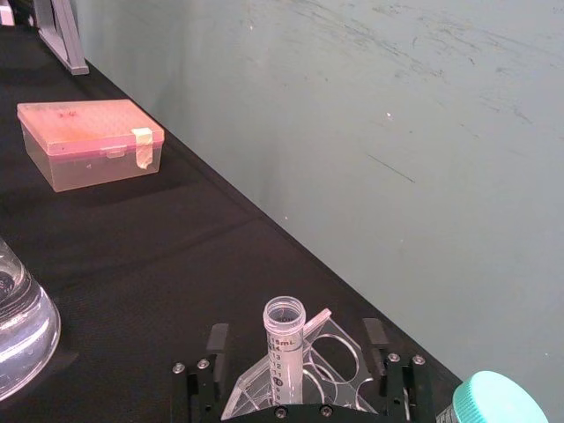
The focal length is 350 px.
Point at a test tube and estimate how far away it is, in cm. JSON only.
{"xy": [285, 312], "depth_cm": 15.8}
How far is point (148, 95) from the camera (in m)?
1.164
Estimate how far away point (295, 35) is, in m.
0.717
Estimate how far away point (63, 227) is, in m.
0.306
